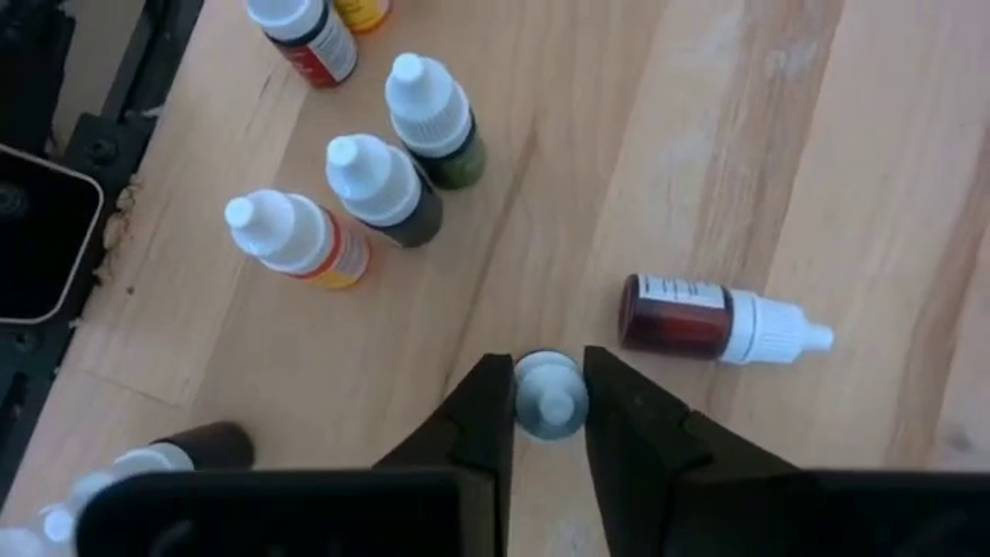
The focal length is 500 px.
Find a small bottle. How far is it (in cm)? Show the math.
Position in the image: (696, 319)
Edge pixels: (721, 360), (731, 289)
Span in the image = sqrt((731 - 721)**2 + (360 - 289)**2) = 72 px
Actual span ~ 1.7 cm
Distance = focal length * actual span / span in the image = 500 * 1.7 / 72 = 11.8 cm
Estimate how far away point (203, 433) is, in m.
0.129
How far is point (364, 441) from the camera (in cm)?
13.5
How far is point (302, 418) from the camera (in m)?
0.138
